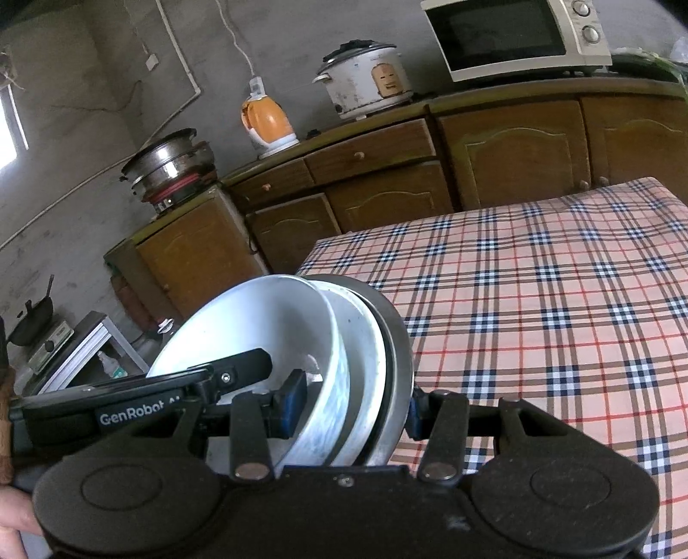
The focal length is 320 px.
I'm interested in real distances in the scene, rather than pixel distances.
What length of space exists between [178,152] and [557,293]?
127.5 centimetres

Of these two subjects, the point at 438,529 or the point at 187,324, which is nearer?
the point at 438,529

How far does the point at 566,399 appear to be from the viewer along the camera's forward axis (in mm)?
261

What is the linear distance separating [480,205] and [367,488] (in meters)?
0.850

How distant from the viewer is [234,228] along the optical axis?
1.150 m

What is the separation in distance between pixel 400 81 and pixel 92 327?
5.064 feet

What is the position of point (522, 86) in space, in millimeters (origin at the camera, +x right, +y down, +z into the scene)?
(403, -488, 525)

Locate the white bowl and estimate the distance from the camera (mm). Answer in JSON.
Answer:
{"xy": [258, 327], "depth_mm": 170}

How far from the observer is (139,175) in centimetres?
98.0

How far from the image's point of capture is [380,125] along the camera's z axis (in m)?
0.736

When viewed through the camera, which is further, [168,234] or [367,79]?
[168,234]

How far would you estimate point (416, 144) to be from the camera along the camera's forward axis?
722 millimetres

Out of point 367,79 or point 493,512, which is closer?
point 493,512

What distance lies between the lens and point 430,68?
934 millimetres

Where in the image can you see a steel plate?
[398,357]

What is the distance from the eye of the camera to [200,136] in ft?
4.979

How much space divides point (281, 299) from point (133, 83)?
2.325 metres

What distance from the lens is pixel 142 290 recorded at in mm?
1272

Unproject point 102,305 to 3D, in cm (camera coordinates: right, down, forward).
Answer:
(-152.5, 2.7, 160.2)
